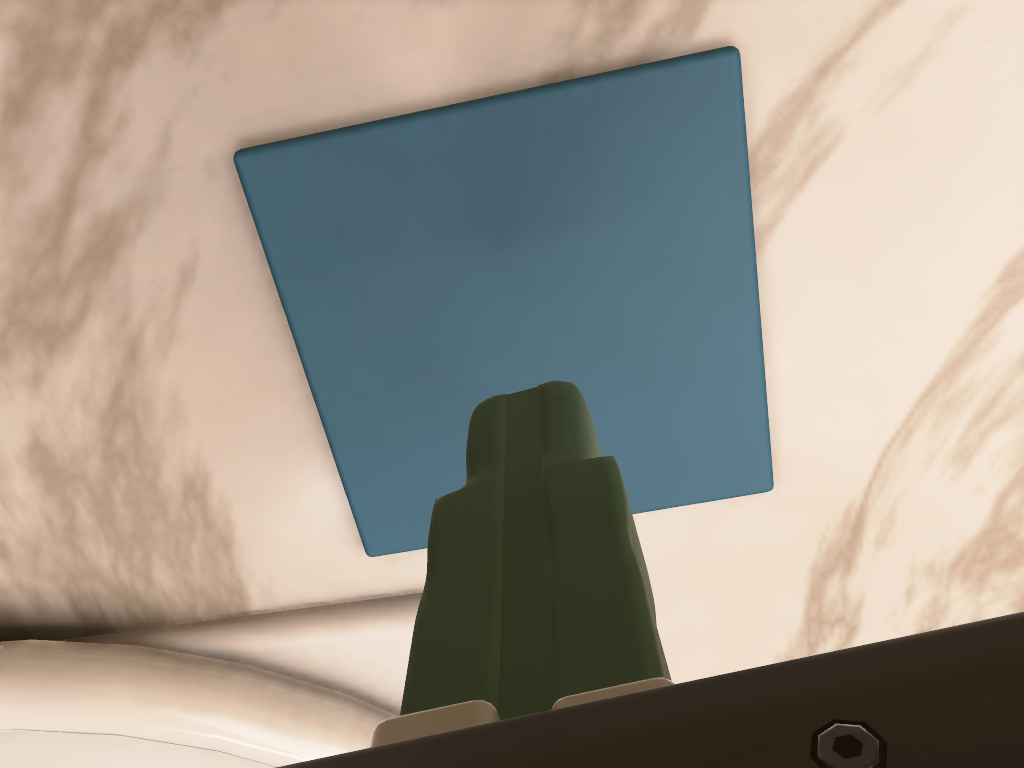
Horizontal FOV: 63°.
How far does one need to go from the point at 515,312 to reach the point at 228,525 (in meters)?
0.100

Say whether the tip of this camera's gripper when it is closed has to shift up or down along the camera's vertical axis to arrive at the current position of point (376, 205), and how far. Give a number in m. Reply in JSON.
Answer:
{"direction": "up", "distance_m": 0.049}

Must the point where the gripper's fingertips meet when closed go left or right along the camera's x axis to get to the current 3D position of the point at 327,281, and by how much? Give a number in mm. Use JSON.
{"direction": "left", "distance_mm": 47}

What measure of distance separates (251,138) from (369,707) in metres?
0.159

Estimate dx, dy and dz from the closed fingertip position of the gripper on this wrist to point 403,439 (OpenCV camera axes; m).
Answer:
(-0.032, 0.004, 0.057)

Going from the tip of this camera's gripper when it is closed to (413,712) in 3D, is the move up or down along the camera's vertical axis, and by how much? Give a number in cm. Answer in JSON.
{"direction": "down", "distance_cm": 2.4}

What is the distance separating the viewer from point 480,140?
17.8 cm

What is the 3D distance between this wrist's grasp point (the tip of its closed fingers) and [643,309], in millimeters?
56

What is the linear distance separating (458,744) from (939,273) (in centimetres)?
17.7

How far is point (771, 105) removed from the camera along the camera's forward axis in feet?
0.591

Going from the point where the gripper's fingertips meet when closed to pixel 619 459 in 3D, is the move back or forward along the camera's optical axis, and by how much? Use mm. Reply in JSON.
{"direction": "forward", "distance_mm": 60}

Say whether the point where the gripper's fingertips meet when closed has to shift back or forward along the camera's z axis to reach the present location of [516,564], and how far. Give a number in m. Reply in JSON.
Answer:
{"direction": "back", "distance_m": 0.049}

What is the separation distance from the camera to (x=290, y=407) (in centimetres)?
21.1

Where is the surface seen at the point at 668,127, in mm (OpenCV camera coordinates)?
(33, -54, 177)

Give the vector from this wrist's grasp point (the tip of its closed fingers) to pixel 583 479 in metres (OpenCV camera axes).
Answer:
(0.005, 0.004, -0.037)

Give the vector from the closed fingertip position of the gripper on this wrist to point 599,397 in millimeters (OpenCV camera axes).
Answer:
(17, -6, 52)

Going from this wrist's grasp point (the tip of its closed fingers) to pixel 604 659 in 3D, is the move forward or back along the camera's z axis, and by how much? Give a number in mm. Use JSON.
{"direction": "back", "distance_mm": 68}

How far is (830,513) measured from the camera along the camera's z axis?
0.225 meters

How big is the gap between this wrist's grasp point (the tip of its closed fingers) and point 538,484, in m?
0.034

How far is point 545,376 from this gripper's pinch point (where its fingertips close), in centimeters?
5.1
